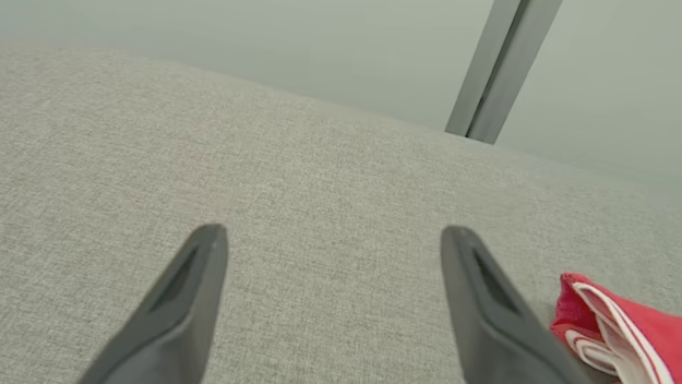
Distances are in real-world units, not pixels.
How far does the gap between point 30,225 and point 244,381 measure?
13.0 centimetres

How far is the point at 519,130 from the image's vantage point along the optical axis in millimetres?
770

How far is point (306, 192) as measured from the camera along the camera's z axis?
0.316 metres

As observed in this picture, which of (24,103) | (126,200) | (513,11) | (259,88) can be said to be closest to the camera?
(126,200)

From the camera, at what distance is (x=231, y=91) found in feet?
1.407

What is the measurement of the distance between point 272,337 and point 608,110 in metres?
0.679

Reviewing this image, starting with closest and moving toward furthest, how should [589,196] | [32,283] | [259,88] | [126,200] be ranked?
[32,283]
[126,200]
[589,196]
[259,88]

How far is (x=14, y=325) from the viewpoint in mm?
199

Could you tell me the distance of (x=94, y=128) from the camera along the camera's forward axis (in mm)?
324

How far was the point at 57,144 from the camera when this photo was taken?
0.989 feet

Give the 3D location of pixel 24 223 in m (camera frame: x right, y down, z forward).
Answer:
(-0.150, 0.015, 0.244)

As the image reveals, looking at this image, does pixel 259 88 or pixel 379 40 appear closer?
pixel 259 88

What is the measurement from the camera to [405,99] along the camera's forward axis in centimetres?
74.9

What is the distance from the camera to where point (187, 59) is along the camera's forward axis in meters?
0.732

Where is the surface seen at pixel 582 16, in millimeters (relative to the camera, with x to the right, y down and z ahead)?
(304, -220, 686)

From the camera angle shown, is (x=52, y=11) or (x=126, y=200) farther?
(x=52, y=11)

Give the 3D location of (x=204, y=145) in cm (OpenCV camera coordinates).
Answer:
(-8.6, -3.0, 33.6)

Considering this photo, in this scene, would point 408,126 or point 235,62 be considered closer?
point 408,126

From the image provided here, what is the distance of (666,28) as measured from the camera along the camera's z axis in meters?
0.687

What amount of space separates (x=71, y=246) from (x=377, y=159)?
20.6 cm

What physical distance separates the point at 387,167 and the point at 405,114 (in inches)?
16.01

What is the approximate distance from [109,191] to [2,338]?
100mm

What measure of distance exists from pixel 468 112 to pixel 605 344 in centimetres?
56.2
